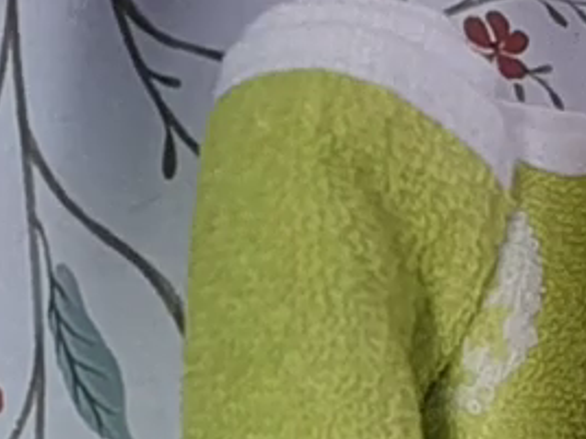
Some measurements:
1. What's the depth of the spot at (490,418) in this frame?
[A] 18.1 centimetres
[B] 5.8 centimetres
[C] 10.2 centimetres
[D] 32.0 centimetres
[C] 10.2 centimetres
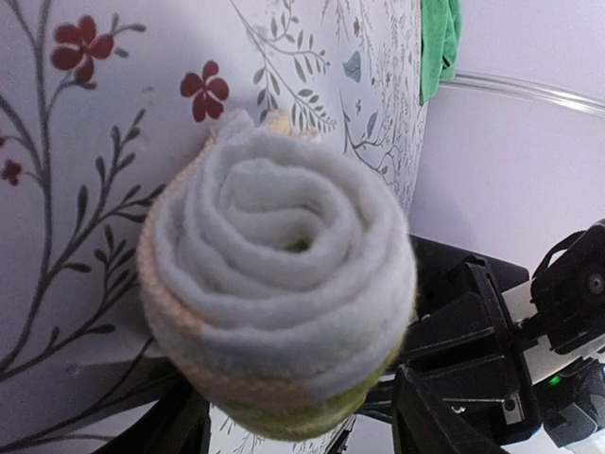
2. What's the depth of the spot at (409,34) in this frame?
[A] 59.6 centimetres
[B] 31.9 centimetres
[B] 31.9 centimetres
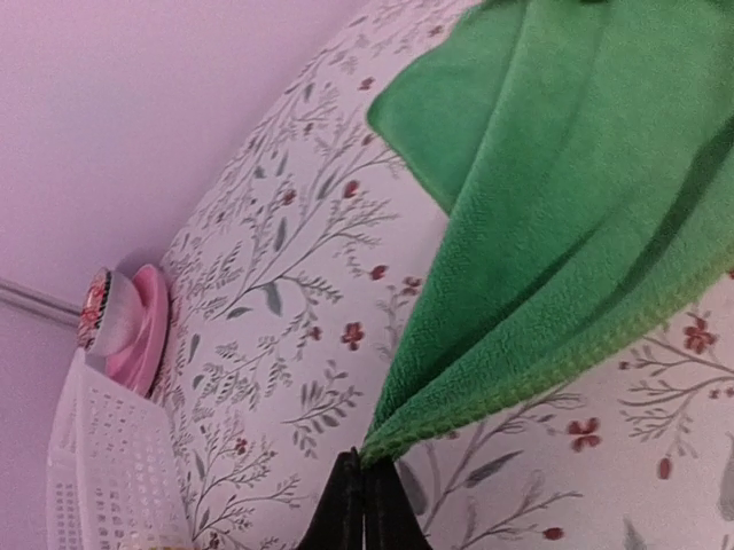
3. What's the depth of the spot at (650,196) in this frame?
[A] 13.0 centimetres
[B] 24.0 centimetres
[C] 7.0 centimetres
[A] 13.0 centimetres
